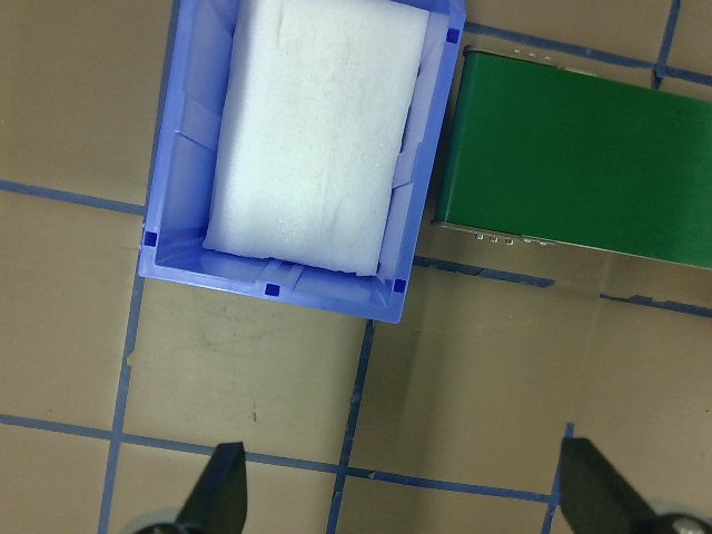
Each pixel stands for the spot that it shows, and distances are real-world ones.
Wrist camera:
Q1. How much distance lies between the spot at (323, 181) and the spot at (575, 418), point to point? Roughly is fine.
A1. 377 millimeters.

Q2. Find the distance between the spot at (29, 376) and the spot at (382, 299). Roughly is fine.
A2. 380 millimeters.

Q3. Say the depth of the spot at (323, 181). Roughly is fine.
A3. 489 millimeters.

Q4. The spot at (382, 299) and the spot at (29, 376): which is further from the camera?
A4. The spot at (29, 376).

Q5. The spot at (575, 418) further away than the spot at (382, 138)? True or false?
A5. True.

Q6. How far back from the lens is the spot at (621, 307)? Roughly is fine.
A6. 557 millimeters.

